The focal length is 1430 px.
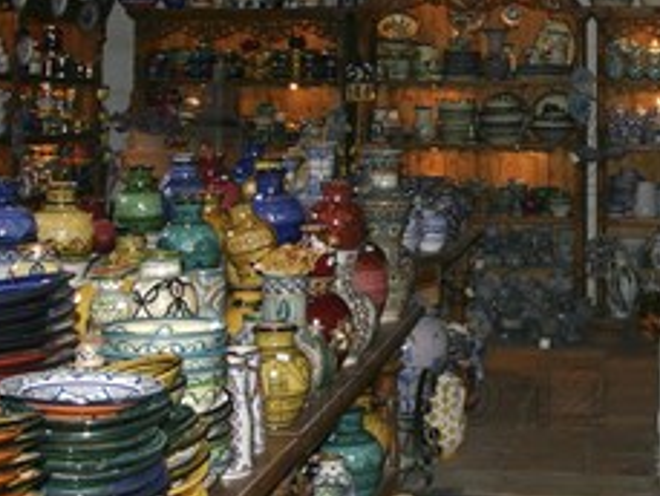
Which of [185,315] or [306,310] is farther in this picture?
[306,310]

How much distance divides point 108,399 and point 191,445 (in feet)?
1.01

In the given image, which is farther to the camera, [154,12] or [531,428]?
[154,12]

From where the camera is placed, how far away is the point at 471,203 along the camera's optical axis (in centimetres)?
815

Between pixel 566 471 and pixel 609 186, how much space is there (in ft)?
9.48

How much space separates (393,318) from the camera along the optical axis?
4.29 metres

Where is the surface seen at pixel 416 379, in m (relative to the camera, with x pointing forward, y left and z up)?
(5.33, -0.32, -0.49)

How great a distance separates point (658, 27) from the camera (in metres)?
8.40

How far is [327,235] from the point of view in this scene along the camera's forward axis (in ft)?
12.5

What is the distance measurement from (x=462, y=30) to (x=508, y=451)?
3.36 m

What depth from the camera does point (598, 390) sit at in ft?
23.1

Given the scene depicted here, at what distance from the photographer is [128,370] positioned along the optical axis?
2155 millimetres

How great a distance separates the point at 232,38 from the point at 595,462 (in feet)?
13.7

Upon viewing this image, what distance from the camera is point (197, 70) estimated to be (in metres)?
8.82

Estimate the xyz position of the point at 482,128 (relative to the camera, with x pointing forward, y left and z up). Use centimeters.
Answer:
(839, -90, 71)

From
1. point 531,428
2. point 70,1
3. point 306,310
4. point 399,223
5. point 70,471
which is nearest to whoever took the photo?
point 70,471

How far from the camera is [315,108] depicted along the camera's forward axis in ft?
29.6

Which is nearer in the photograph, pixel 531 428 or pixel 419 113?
pixel 531 428

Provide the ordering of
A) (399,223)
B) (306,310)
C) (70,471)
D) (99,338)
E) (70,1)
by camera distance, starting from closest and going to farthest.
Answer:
(70,471)
(99,338)
(306,310)
(399,223)
(70,1)

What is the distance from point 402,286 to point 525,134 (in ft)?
13.5

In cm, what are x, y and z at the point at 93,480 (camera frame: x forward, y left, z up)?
(191, 30, -30)

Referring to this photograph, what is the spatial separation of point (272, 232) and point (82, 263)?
2.35 ft

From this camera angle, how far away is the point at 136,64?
8.95m
